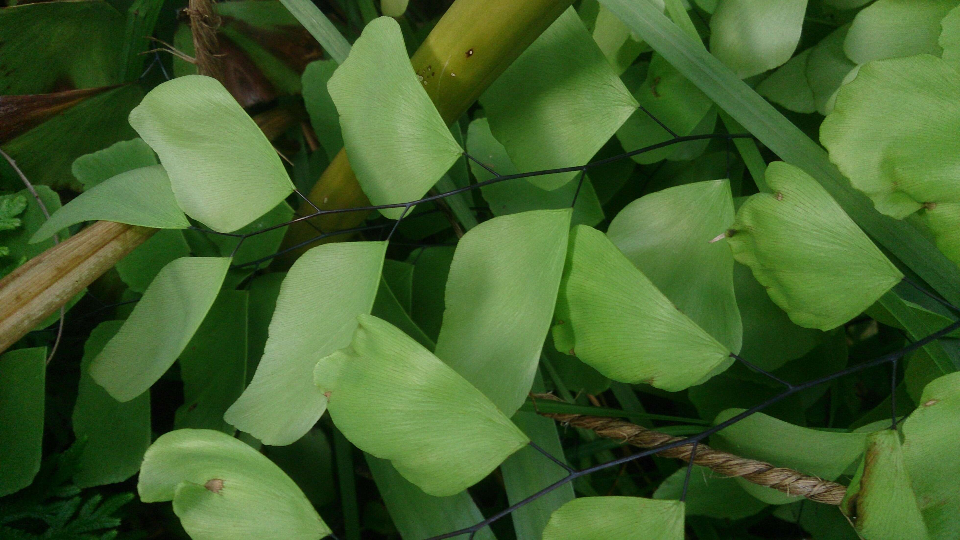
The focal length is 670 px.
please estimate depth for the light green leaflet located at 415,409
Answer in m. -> 0.154
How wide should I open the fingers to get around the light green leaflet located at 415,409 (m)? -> 0.026
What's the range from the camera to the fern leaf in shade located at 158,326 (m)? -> 0.179
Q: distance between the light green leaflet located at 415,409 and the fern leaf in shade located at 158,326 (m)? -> 0.076
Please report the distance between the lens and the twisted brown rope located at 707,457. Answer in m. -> 0.186
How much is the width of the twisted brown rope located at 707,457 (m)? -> 0.006
